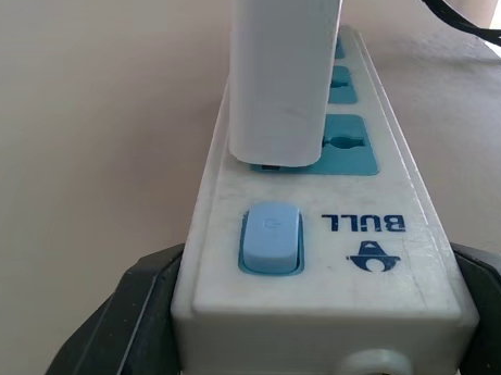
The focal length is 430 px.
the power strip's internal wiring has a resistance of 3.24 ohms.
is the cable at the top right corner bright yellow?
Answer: no, it's black
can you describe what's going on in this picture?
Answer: a white power strip with blue sockets and a light blue button is seen close up, with its brand name upside down. a white plug-in adapter is in one of the sockets, and dark gripper fingers are on either side of the near end. a black cable shows in the top right corner.
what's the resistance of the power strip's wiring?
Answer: 3.24 ohms
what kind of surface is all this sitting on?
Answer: a plain, smooth greyish-beige surface
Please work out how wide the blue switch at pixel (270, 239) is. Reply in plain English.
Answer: Probably around 12mm.
